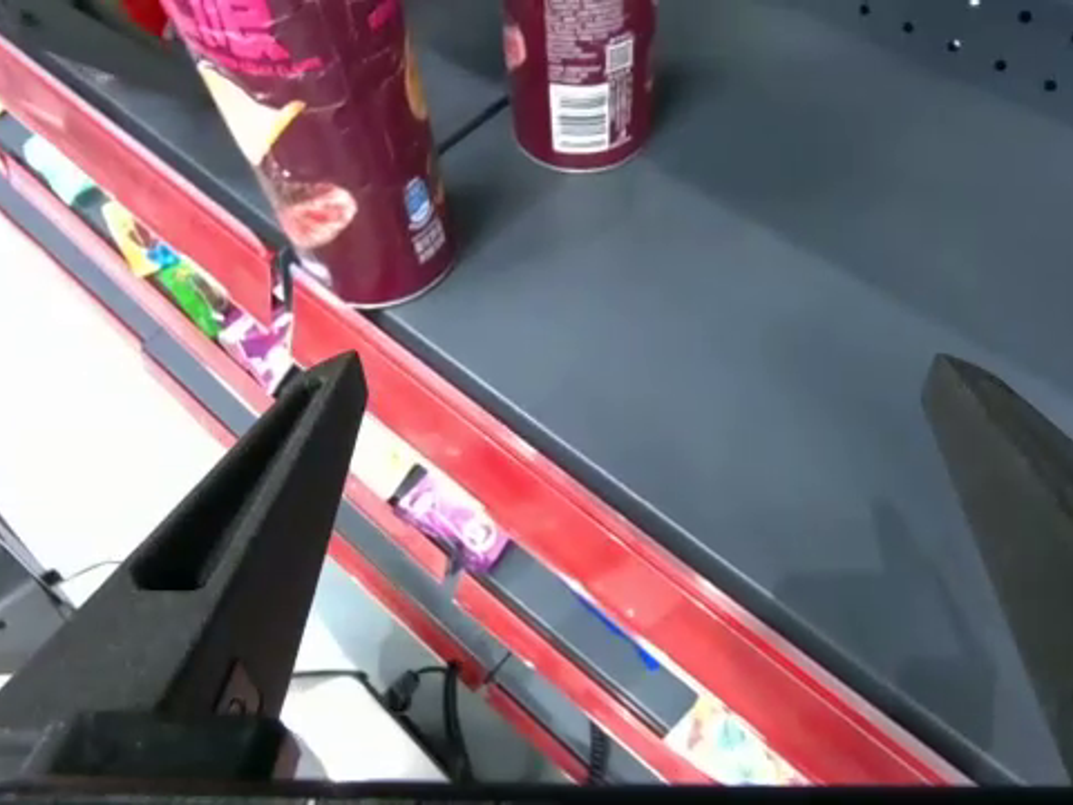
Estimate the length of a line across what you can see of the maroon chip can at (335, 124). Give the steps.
Actual size ≈ 5.7 cm
Endpoints: (255, 166), (418, 82)
Size in the image = √((418 - 255)² + (166 - 82)²) = 183 px
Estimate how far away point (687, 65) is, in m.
0.37
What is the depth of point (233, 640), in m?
0.08
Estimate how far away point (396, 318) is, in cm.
29.2
